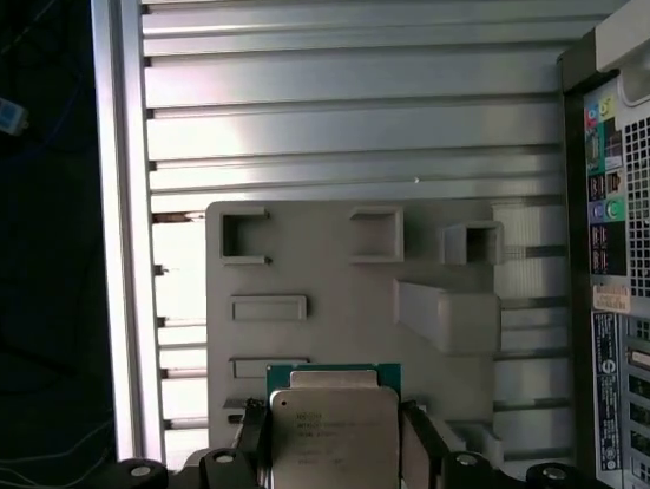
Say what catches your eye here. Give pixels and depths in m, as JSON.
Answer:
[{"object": "grey fixture plate", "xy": [334, 282], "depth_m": 0.350}, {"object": "open computer case", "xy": [641, 272], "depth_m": 0.303}, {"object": "cpu", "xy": [333, 442], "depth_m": 0.148}]

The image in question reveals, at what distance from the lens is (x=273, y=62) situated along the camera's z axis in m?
0.359

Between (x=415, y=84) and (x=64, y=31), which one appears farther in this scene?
(x=64, y=31)

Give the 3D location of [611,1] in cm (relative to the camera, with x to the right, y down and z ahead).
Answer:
(22.0, -18.6, 37.3)

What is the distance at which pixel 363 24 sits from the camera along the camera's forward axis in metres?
0.364

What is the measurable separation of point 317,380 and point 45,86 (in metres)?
1.308

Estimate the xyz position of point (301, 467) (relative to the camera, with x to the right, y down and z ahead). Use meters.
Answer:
(-0.008, 0.072, 0.147)

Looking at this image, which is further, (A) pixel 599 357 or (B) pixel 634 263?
(A) pixel 599 357

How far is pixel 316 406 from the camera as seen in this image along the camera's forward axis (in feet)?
0.486

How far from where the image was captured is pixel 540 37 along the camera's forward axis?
370 mm

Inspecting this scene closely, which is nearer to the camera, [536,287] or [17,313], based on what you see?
[536,287]

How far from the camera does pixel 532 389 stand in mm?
363

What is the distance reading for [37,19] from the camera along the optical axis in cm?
117.1

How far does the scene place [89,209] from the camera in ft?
3.783

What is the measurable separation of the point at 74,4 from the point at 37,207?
52.2 centimetres

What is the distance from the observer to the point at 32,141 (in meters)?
1.151

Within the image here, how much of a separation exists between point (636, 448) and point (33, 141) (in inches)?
52.04

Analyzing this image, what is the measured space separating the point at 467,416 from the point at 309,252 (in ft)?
0.572
